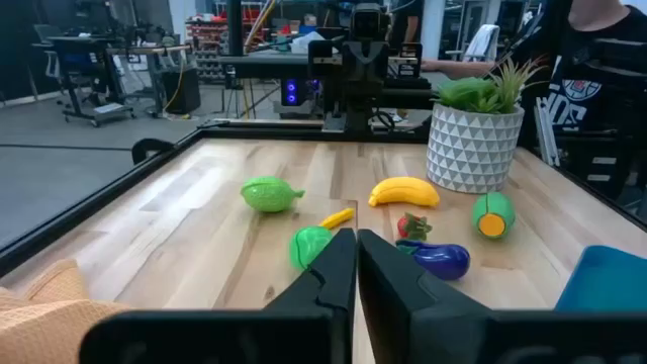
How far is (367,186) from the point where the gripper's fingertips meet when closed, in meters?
0.414

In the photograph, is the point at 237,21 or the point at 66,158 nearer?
the point at 237,21

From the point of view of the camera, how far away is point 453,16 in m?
4.263

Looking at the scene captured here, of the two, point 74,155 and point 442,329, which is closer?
point 442,329

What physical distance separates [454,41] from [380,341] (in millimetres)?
5045

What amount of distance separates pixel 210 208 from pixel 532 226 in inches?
16.87

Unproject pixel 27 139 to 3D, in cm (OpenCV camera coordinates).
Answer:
(-271.4, -41.9, 294.4)

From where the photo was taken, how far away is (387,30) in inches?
21.57

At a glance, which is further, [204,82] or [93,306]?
[204,82]

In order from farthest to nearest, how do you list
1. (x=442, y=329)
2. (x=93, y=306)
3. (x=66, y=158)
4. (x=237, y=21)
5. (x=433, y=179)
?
(x=66, y=158), (x=237, y=21), (x=433, y=179), (x=93, y=306), (x=442, y=329)

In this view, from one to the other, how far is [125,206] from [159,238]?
111 mm

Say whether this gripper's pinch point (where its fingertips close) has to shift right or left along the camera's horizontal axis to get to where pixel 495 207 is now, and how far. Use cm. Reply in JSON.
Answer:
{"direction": "right", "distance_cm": 19.0}

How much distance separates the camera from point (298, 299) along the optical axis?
0.202 feet

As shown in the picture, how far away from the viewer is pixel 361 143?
2.307 feet

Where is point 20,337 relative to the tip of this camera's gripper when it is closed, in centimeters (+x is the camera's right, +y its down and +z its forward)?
(-18.4, 6.8, 7.6)

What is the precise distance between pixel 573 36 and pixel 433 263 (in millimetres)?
601

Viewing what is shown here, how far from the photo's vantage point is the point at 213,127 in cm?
75.0

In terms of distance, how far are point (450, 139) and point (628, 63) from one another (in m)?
0.415

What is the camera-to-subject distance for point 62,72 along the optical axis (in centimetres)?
340.6

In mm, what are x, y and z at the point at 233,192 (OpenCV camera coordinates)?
(-142, 11, 499)

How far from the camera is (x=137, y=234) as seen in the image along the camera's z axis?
402 millimetres

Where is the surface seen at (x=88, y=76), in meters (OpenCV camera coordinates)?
(-2.609, -1.193, 3.551)

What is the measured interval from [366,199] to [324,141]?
0.889 feet

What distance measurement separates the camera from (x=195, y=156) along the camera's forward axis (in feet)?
2.081

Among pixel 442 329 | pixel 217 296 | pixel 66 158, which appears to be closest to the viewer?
pixel 442 329

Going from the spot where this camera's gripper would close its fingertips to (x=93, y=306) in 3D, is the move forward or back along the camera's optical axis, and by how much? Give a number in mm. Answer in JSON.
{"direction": "forward", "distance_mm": 115}

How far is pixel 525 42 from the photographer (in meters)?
0.612
